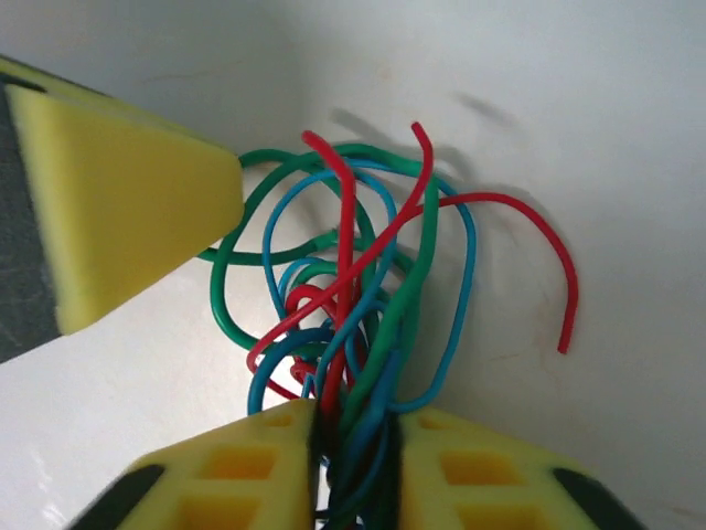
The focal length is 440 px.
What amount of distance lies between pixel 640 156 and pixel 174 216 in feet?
0.284

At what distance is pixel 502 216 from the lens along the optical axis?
9.2cm

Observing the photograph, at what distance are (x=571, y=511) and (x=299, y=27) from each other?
0.377 ft

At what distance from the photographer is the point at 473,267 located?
0.312 feet

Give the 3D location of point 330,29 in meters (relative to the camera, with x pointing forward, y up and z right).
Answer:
(0.106, 0.058, -0.005)

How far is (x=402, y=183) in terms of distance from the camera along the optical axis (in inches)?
3.97

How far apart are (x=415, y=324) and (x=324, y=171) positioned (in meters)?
0.042

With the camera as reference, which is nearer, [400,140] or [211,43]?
[400,140]

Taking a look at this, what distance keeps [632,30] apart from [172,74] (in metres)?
0.117

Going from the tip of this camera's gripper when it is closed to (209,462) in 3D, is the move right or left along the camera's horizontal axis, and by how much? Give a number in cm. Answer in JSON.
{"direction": "left", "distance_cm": 2.3}

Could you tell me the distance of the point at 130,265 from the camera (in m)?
0.069

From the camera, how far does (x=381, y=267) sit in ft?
0.283

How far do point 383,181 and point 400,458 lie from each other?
0.200 ft

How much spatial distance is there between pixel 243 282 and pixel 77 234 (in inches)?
2.47

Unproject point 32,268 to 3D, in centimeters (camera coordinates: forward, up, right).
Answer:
(6.0, -0.1, -4.5)

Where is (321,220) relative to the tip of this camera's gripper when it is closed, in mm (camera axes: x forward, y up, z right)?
(16, 45, -9)

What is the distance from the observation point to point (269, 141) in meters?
0.116

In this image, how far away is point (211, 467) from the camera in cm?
6.6

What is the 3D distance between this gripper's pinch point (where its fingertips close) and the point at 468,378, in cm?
2.7

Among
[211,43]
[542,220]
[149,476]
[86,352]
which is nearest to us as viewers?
[149,476]

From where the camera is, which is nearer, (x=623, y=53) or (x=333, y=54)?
(x=623, y=53)

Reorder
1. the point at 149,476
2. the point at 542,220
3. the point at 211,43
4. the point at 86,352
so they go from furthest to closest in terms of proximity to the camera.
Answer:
the point at 86,352 → the point at 211,43 → the point at 542,220 → the point at 149,476

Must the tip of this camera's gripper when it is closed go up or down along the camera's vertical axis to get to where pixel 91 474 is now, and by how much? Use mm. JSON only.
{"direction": "down", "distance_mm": 43}

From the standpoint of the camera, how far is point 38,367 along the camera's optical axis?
16.7 cm

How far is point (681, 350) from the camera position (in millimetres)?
80

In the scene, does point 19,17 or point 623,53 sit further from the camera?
point 19,17

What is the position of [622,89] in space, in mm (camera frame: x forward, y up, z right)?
(82, 33, 52)
